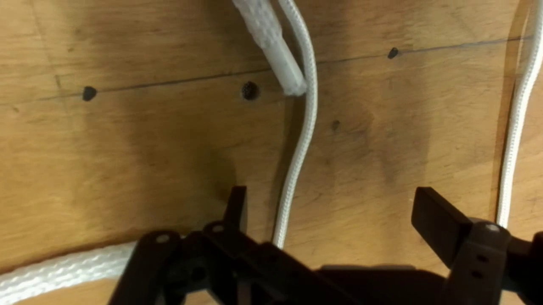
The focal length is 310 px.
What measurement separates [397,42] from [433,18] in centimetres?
2.3

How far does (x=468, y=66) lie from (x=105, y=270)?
0.221 metres

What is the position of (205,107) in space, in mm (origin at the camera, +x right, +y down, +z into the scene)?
(-32, -22, 149)

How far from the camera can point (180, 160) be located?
15.3 cm

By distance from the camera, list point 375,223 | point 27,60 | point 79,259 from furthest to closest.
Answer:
point 375,223, point 79,259, point 27,60

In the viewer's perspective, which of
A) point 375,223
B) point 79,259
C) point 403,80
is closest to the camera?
point 79,259

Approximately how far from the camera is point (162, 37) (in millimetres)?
136

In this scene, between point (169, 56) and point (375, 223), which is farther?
point (375, 223)

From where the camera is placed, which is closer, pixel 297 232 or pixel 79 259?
pixel 79 259

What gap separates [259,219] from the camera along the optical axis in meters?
0.174

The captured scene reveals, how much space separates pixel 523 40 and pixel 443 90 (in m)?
0.057

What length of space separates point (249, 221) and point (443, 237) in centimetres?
9.5

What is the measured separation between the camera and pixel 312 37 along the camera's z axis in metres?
0.152

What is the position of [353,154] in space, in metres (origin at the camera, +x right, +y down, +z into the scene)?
(0.046, 0.000, 0.177)

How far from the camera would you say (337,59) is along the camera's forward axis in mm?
158

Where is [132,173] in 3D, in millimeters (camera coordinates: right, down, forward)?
(-67, 9, 149)

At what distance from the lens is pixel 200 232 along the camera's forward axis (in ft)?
0.391

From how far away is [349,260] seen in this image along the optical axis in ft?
0.654

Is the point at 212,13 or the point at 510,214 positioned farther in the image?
the point at 510,214

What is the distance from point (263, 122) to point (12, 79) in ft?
0.349

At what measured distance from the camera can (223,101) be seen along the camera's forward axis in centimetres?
15.0

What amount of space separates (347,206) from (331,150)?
38 mm

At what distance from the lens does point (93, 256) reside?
0.488 ft
